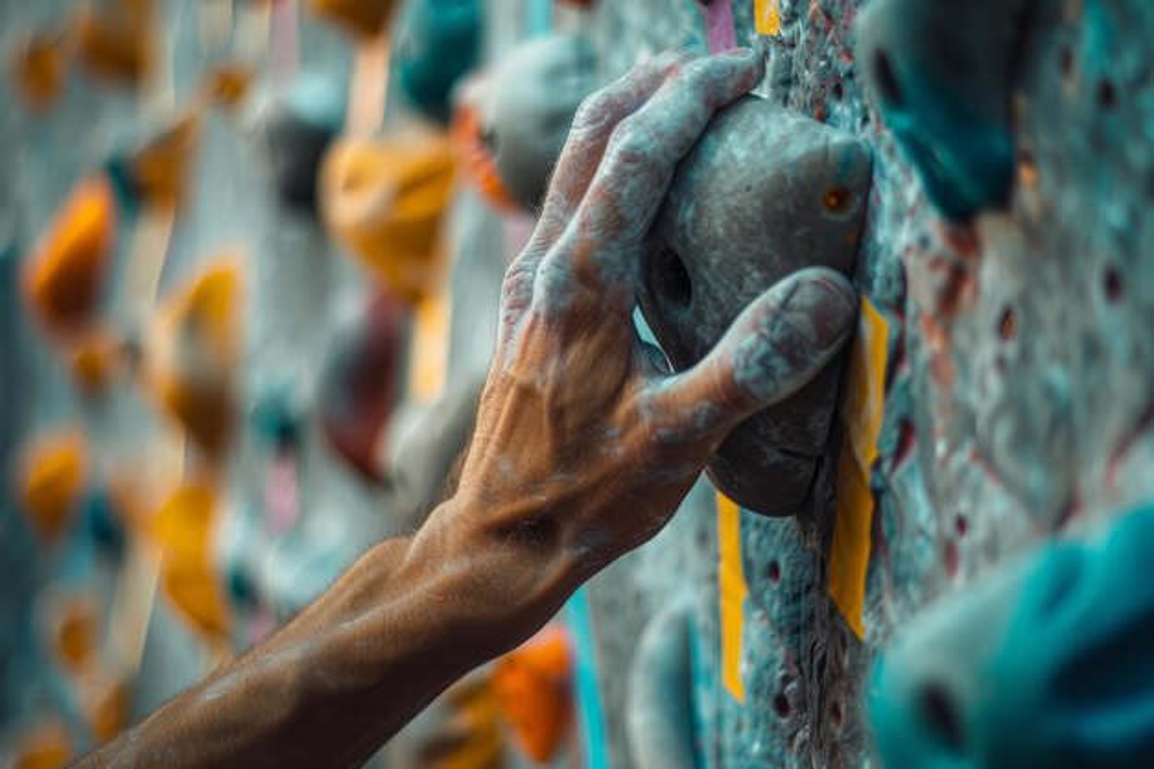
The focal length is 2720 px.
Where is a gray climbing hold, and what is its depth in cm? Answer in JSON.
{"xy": [745, 251], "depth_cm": 74.8}
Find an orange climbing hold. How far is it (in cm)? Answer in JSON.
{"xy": [200, 354], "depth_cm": 166.2}
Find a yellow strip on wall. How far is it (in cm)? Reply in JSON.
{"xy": [858, 465], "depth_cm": 76.7}
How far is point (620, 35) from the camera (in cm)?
99.1
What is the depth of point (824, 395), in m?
0.773
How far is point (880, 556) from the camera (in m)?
0.758
